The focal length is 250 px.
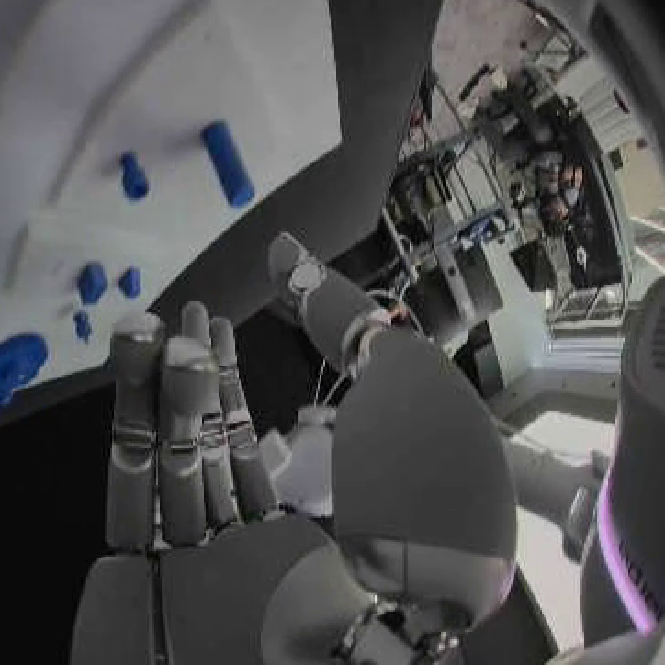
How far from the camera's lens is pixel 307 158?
0.703 feet

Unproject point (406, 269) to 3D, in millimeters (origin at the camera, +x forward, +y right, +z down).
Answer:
(1127, 344, -235)

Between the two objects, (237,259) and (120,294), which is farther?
(237,259)

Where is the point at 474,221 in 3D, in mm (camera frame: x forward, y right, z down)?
(1166, 746, -470)

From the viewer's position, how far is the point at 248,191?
11.8cm

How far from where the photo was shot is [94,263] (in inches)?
4.69

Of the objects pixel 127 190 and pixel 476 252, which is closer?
pixel 127 190

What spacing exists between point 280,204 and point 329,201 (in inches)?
3.73

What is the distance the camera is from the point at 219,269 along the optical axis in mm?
304

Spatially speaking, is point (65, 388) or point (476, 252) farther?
point (476, 252)

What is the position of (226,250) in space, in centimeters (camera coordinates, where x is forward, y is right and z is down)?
(27.7, -12.4, -8.2)

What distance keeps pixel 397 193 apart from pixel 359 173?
1116 millimetres

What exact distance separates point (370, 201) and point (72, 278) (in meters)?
0.423

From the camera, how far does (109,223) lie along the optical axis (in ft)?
0.361

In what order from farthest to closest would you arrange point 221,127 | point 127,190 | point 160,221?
point 160,221 > point 221,127 > point 127,190

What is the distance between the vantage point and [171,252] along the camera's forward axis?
0.194 metres

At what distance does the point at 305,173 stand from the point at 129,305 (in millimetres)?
215

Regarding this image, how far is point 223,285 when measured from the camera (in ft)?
1.185

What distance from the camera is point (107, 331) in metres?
0.207

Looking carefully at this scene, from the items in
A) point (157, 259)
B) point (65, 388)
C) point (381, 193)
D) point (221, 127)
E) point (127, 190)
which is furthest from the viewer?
point (381, 193)

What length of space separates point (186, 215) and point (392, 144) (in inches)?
9.45

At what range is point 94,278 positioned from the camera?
114 mm

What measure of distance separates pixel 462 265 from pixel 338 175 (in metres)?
1.198
